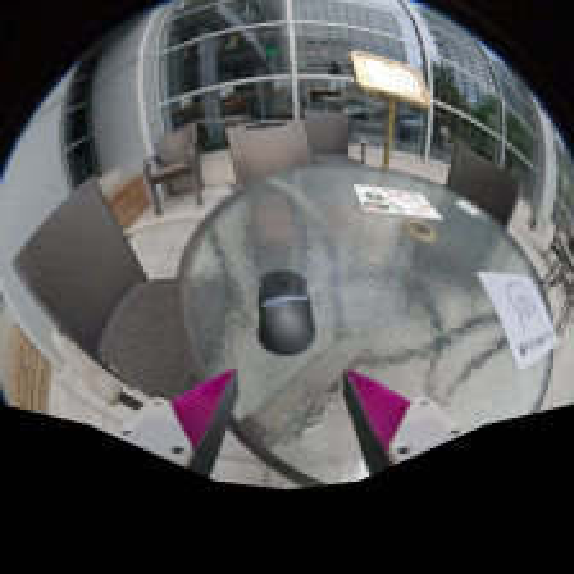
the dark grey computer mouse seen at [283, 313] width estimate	55 mm
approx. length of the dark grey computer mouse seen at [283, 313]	96 mm
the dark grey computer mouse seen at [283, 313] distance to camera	231 mm
